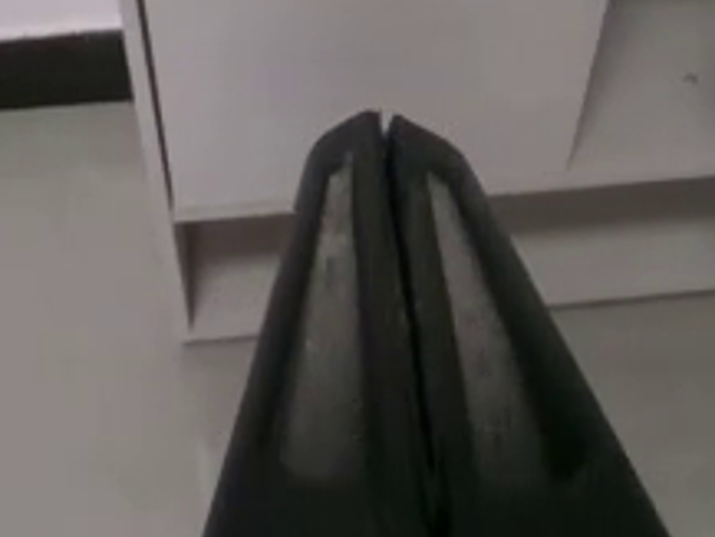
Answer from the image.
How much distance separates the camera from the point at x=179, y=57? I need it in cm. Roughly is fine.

~46 centimeters

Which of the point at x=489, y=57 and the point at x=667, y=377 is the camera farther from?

the point at x=667, y=377

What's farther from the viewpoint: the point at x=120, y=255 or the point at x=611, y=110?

the point at x=120, y=255

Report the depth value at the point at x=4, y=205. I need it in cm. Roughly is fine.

~68 centimeters

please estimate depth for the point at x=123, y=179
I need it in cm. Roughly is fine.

~70 centimeters

